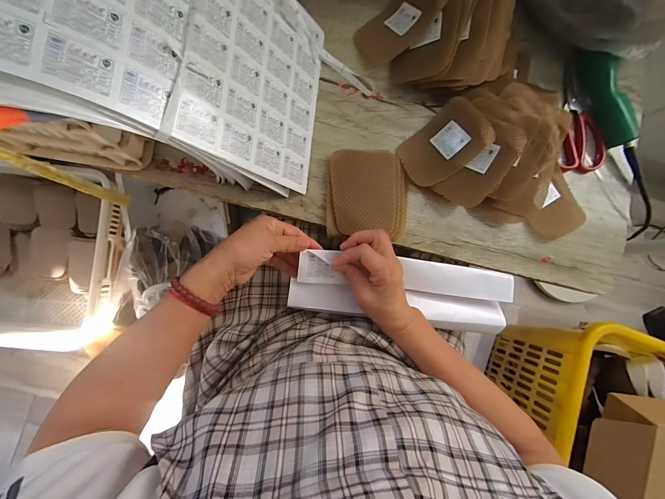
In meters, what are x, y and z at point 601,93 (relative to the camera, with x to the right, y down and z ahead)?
(0.435, -0.252, 0.459)

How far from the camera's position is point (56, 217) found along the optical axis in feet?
2.55

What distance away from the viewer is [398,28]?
43.2 centimetres

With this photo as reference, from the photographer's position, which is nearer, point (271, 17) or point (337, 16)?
point (271, 17)

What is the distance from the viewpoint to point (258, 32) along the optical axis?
0.35 meters

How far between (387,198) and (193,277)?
27.6cm

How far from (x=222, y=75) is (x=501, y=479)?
16.98 inches

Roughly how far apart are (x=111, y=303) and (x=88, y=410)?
602mm

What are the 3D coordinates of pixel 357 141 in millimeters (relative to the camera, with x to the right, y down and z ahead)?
(39, -165, 434)

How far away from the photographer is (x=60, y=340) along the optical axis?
67.6 cm

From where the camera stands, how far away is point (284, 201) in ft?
1.35

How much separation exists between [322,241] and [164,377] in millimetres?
264

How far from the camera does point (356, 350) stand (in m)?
0.35

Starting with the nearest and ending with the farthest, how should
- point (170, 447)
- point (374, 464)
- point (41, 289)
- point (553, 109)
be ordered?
point (374, 464), point (170, 447), point (553, 109), point (41, 289)

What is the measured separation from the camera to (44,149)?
14.83 inches

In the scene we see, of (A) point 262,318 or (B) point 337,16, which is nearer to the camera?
(A) point 262,318

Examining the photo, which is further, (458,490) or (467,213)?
(467,213)

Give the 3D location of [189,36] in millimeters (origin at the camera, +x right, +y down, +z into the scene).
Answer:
(-139, -207, 276)

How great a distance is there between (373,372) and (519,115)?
0.39 m

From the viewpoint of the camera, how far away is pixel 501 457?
0.22 metres

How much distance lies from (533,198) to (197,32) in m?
0.48

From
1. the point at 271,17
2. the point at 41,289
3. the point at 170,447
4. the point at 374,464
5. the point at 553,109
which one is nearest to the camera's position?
the point at 374,464

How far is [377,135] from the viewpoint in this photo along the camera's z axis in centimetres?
43.9
